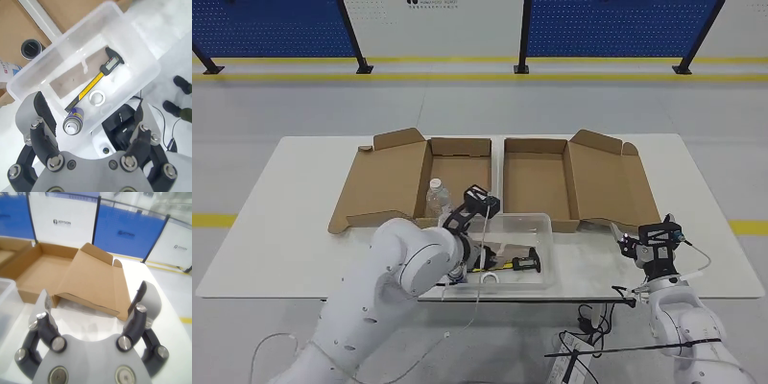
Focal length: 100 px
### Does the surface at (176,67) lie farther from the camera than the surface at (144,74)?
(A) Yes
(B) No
(A) Yes

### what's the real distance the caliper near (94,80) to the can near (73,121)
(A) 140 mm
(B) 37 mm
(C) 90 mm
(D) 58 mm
(A) 140 mm

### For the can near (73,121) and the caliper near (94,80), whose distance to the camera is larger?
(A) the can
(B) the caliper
(B) the caliper

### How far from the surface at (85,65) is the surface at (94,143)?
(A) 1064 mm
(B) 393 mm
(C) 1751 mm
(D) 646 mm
(D) 646 mm

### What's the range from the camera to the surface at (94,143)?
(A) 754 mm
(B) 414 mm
(A) 754 mm

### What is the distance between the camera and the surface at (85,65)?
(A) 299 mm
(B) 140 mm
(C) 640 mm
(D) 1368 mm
(A) 299 mm

